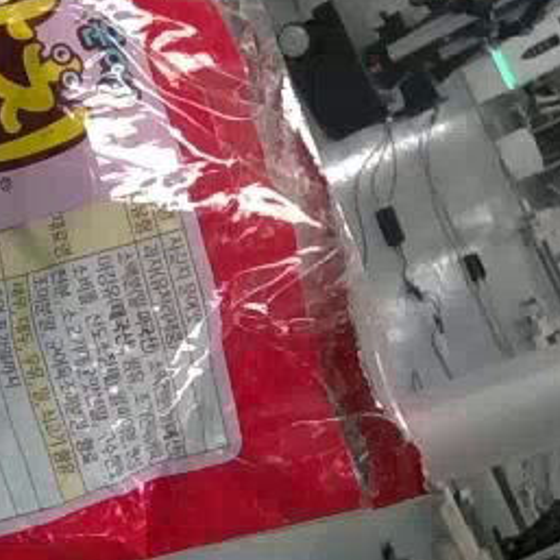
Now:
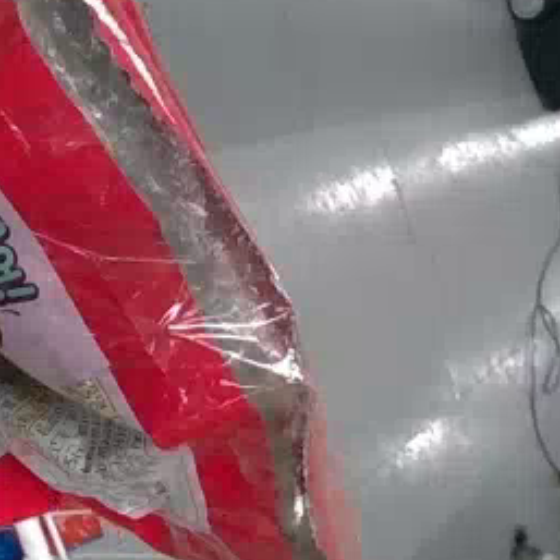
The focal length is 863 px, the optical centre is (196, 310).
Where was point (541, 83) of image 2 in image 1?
[320, 116]
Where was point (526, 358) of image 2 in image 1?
hidden
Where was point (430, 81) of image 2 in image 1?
hidden
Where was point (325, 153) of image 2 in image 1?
hidden
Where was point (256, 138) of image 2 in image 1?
hidden
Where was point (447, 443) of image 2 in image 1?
hidden
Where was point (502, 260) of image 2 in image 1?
hidden
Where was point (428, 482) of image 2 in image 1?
hidden
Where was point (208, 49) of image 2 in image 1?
out of view
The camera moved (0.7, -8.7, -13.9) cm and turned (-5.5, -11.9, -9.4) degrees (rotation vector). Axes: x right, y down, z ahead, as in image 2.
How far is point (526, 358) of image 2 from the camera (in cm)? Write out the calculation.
In image 1: hidden, so can't triangulate
Depth ~ 340.4 cm
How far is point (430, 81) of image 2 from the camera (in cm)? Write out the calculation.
In image 1: hidden, so can't triangulate
Depth ~ 323.8 cm
